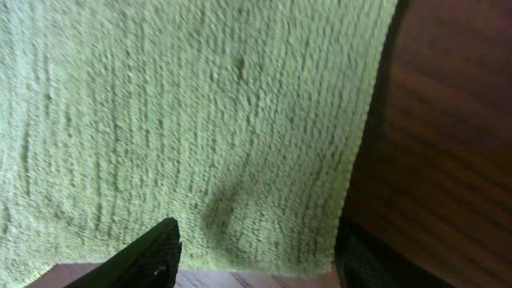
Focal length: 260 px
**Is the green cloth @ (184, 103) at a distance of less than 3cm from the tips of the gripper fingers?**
No

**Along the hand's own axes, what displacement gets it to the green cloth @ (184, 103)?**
Left 2.8cm / up 4.2cm / forward 3.1cm

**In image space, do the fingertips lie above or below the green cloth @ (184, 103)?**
Below

